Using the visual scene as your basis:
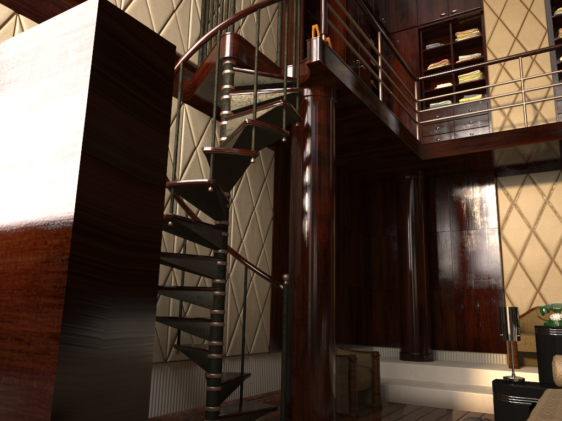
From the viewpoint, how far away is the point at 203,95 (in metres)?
3.46

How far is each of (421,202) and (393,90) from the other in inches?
65.5

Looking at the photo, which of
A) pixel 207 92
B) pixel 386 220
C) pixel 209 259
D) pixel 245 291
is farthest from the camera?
pixel 386 220

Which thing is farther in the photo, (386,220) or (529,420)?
(386,220)

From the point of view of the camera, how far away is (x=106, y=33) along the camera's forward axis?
1369 mm

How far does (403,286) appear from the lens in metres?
4.91

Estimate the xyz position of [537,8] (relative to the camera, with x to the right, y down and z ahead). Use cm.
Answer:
(273, -216, 519)

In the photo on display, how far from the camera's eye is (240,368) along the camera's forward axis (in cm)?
373

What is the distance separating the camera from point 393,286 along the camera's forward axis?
534cm

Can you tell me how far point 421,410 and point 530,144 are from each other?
245 cm

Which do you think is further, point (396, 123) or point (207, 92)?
point (396, 123)

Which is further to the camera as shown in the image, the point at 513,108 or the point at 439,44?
the point at 439,44

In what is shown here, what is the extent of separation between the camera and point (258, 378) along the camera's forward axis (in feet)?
12.8

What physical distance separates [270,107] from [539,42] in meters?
3.86

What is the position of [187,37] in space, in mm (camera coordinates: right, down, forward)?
(-681, -1260, 3541)

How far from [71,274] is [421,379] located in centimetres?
388

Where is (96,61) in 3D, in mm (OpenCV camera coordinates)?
(-504, -407, 1329)

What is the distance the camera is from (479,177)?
5079mm

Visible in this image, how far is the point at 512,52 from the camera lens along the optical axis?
5.23 m

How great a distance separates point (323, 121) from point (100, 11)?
2.03 m

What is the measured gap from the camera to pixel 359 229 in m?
5.30

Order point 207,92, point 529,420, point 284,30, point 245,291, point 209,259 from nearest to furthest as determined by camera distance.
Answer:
1. point 529,420
2. point 209,259
3. point 245,291
4. point 207,92
5. point 284,30

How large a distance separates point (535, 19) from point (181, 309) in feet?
15.6
